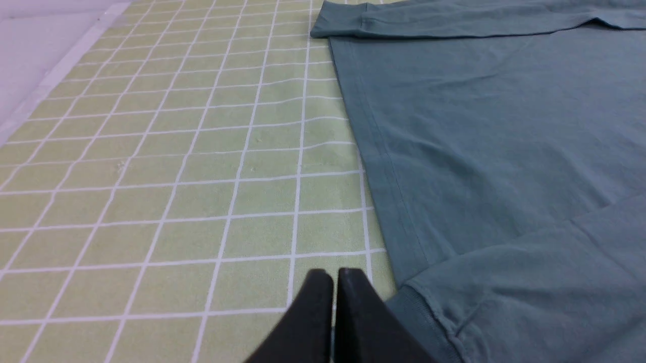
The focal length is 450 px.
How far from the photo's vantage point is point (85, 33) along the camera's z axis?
2.026 feet

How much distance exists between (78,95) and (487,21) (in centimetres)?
46.2

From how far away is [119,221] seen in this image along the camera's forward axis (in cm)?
33.4

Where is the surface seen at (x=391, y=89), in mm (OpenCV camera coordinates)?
(65, -95, 444)

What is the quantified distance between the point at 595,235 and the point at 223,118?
31.8cm

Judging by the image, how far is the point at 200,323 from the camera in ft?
0.861

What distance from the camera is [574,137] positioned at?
361 millimetres

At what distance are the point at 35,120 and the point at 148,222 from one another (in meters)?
0.227

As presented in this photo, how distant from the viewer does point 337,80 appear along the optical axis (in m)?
0.472

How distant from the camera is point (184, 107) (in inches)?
18.00

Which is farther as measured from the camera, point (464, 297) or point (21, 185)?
point (21, 185)

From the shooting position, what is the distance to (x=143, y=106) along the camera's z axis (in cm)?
46.4

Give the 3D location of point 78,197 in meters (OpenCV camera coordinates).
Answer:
(-0.193, 0.008, 0.359)

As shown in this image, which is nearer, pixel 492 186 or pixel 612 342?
pixel 612 342

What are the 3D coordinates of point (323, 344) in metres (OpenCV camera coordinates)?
(0.000, 0.028, 0.081)

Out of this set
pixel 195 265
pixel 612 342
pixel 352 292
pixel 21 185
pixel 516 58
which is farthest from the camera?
pixel 516 58

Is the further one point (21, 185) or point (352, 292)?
point (21, 185)

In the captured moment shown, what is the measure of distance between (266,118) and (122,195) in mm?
144

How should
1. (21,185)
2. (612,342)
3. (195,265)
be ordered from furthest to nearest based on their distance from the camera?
(21,185) → (195,265) → (612,342)

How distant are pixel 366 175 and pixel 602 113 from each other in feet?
0.685

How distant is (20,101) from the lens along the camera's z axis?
1.608ft

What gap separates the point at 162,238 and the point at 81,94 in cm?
26.9

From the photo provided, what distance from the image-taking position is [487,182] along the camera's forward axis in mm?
330
